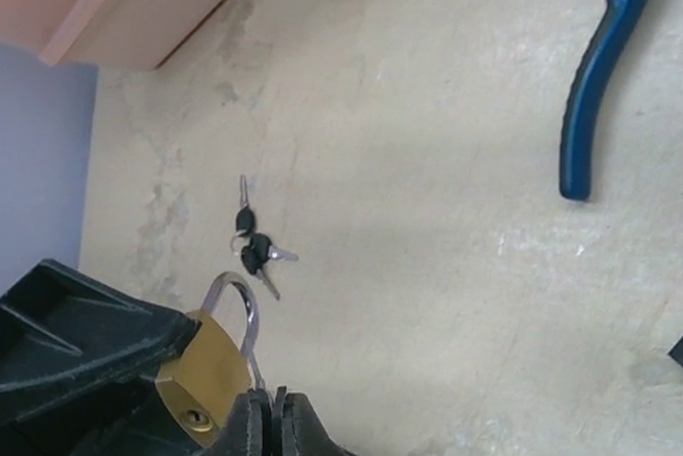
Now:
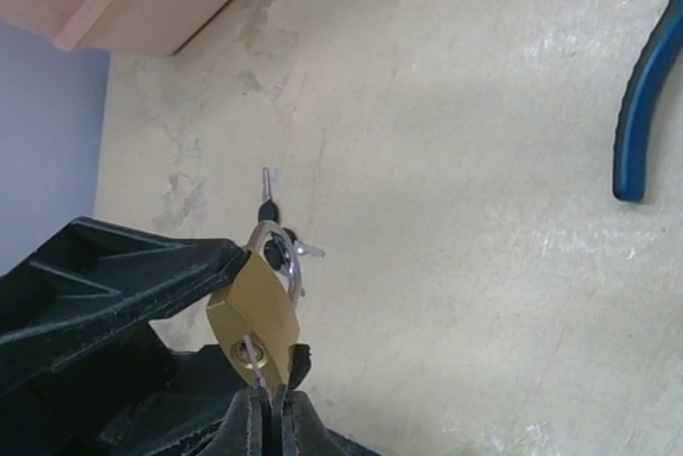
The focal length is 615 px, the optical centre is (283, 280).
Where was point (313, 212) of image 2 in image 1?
[287, 218]
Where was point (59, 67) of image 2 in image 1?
[48, 81]
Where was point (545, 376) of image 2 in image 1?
[502, 371]
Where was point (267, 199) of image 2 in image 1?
[244, 206]
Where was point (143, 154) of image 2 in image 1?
[128, 165]
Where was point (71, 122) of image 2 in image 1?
[60, 134]
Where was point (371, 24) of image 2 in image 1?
[340, 36]
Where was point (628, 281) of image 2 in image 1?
[577, 277]
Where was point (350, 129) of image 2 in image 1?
[321, 136]
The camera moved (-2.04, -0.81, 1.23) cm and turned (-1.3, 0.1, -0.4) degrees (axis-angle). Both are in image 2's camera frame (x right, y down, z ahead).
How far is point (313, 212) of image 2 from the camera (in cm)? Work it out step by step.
In image 1: (287, 218)
Lens distortion: small
Corrected for the turn = (287, 218) rotated by (1.3, -0.1, 0.4) degrees = (286, 204)
Parallax in x = 286 - 313 = -27 px
Pixels from centre = 286 - 283 = 3 px
Depth = (focal length * move right - pixels from centre * move ahead) / parallax = (615 * (-2.04) - 3 * 1.23) / (-27) = (-1254.6 - 3.69) / (-27) = -1258.29 / (-27) = 46.6 cm
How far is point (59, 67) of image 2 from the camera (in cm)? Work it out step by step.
In image 1: (48, 81)
Lens distortion: small
Corrected for the turn = (48, 81) rotated by (1.3, -0.1, 0.4) degrees = (46, 64)
Parallax in x = 46 - 59 = -13 px
Pixels from centre = 46 - 283 = -237 px
Depth = (focal length * move right - pixels from centre * move ahead) / parallax = (615 * (-2.04) - (-237) * 1.23) / (-13) = (-1254.6 - (-291.51)) / (-13) = -963.09 / (-13) = 74.1 cm
